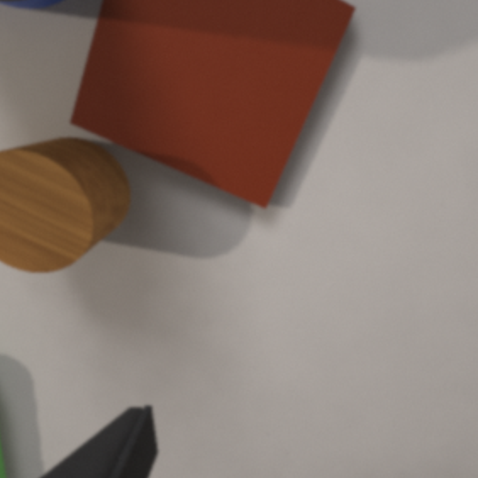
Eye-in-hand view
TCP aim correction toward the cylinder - 9.5 cm to the left, 4.3 cm up
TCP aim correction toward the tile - 4.2 cm to the left, 9.3 cm up
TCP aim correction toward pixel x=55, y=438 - 14.0 cm to the left, 9.6 cm down
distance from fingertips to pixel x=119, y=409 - 16.7 cm
